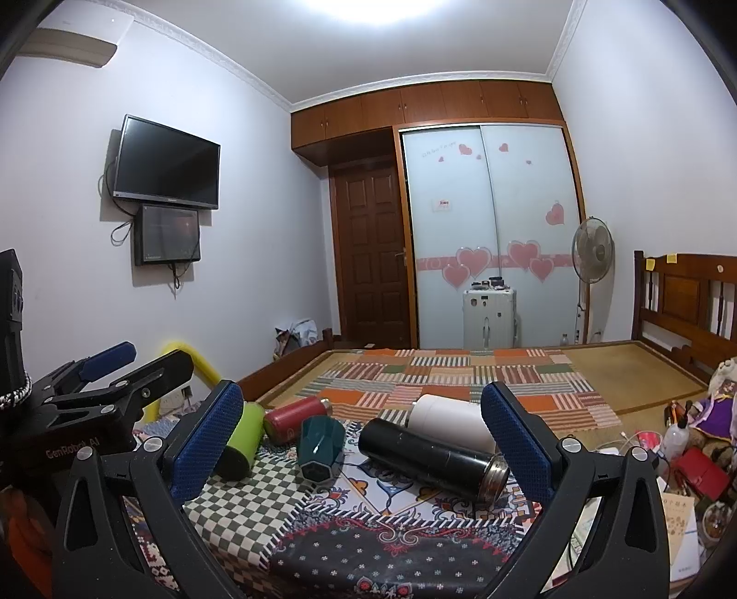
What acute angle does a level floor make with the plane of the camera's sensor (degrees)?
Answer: 85°
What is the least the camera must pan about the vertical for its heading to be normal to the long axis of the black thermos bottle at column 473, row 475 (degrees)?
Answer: 42°
